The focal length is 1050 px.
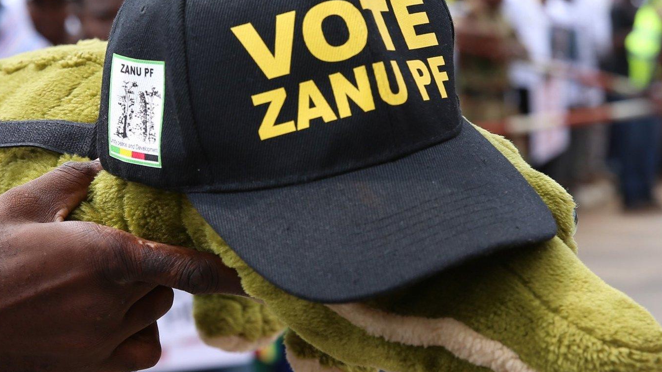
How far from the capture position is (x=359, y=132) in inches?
45.0

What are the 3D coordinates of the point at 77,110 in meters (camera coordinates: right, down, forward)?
(-0.34, -0.10, 1.39)

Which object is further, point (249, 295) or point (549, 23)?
point (549, 23)

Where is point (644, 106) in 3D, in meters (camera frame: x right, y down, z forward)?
(3.16, -0.81, 10.63)

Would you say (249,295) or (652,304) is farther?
(652,304)

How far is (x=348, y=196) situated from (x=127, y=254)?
0.88 ft

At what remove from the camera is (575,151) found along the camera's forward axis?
1036cm

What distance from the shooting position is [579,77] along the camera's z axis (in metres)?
9.65

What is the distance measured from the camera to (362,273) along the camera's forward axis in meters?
1.08

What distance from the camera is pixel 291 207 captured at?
1.13m

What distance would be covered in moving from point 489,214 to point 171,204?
371 millimetres

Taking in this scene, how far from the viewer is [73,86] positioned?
143 centimetres

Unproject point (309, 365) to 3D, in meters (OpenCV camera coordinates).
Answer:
(-0.03, 0.24, 1.41)

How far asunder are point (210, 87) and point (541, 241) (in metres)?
0.40

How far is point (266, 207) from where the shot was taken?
114cm

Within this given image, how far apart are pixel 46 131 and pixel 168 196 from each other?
0.23 metres

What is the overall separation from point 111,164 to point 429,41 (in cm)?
41

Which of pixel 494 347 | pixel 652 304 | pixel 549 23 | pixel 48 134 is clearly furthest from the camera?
pixel 549 23

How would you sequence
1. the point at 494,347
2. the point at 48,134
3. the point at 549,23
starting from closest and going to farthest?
the point at 494,347 → the point at 48,134 → the point at 549,23

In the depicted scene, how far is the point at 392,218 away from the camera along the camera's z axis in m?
1.11

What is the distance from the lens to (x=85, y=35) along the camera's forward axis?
138 inches

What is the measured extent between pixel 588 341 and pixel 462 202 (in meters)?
0.20

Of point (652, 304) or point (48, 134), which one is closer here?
point (48, 134)
